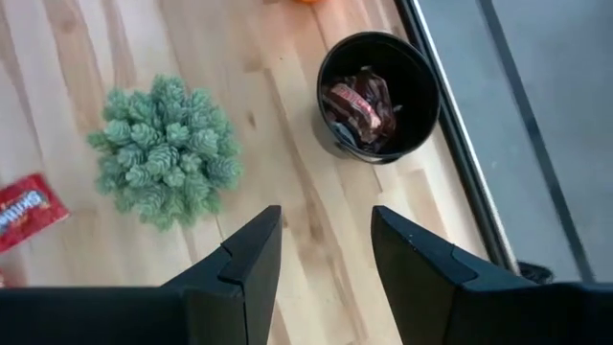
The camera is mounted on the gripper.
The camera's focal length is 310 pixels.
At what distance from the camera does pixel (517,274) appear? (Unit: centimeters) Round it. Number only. 45
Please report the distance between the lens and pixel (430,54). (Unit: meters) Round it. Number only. 0.48
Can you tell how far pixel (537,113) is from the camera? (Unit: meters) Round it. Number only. 1.55
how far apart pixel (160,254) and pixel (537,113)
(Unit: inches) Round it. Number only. 72
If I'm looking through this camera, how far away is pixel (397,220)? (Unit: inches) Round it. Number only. 4
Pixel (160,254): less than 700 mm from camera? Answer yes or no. Yes.
